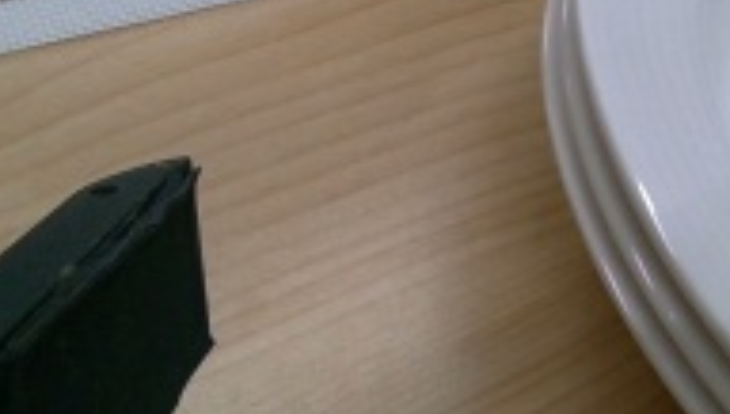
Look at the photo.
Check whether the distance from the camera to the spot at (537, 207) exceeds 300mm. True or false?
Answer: False
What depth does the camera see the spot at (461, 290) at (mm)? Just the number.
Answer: 166
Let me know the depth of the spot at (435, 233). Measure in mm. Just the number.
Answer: 172
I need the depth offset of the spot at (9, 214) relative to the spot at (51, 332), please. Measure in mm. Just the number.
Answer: 94
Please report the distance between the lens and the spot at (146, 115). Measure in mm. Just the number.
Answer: 178
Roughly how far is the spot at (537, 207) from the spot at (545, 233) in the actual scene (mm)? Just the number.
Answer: 7
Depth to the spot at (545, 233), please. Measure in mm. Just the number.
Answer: 176
